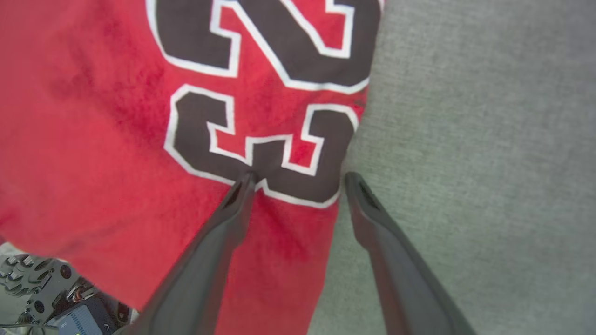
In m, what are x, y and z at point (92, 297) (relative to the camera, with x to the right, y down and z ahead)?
(-0.355, 0.232, 0.380)

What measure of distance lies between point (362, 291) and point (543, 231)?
0.086m

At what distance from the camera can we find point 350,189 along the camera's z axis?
0.094 meters

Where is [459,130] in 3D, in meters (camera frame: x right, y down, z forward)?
(0.068, -0.014, 0.093)

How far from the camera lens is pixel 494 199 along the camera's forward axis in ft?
0.315

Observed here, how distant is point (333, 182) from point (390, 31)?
6.6 centimetres

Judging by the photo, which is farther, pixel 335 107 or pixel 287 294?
pixel 287 294

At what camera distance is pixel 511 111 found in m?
0.090

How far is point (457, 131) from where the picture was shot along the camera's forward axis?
0.305ft

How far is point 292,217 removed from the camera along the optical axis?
4.20 inches

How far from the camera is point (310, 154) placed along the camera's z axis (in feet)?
0.320

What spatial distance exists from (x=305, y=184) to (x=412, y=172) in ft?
0.154

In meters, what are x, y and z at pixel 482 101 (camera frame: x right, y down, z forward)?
(0.076, -0.025, 0.090)

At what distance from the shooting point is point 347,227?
10.8 centimetres

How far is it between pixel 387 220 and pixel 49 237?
0.648 ft

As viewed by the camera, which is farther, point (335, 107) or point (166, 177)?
point (166, 177)

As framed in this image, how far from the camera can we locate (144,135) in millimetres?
114

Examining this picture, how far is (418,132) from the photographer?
0.095 meters

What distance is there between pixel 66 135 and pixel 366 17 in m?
0.158

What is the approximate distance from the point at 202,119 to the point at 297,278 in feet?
0.296

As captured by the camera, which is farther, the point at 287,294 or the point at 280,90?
the point at 287,294
